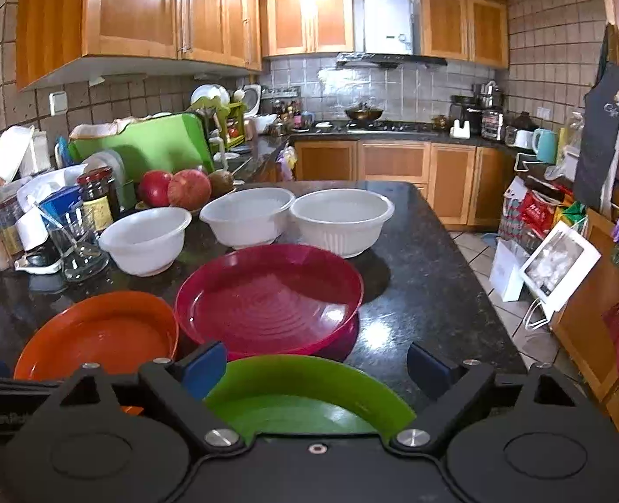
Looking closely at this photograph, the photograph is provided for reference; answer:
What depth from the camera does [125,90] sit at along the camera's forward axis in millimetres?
1227

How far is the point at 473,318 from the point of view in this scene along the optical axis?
28.4 centimetres

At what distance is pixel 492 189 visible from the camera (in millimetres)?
2464

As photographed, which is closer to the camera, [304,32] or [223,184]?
[223,184]

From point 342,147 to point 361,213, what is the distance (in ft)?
7.177

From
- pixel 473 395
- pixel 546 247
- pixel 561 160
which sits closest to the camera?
pixel 473 395

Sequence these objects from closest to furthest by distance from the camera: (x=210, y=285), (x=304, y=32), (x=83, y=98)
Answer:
(x=210, y=285) < (x=83, y=98) < (x=304, y=32)

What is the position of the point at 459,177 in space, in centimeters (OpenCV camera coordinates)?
(124.2, -62.9, 247.5)

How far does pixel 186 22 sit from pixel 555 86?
2288mm

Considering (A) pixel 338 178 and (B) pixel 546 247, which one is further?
(A) pixel 338 178

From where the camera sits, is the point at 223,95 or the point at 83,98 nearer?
the point at 83,98

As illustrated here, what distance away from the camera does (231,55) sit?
1.681 meters

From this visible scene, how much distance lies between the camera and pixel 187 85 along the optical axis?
6.004 feet

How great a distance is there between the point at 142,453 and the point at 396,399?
174 mm

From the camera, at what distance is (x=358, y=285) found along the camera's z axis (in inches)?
12.30

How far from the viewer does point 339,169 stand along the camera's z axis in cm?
256.1

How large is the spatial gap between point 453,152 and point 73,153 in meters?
2.526

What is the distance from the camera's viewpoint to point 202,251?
440 millimetres

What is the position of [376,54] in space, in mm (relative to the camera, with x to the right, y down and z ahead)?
(522, -1601, 2254)

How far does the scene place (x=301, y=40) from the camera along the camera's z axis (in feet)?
7.580

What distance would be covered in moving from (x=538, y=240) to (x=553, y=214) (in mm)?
237

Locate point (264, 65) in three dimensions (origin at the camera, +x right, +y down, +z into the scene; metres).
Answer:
(-0.437, -1.759, 2.711)

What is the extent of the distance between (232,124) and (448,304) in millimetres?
2132
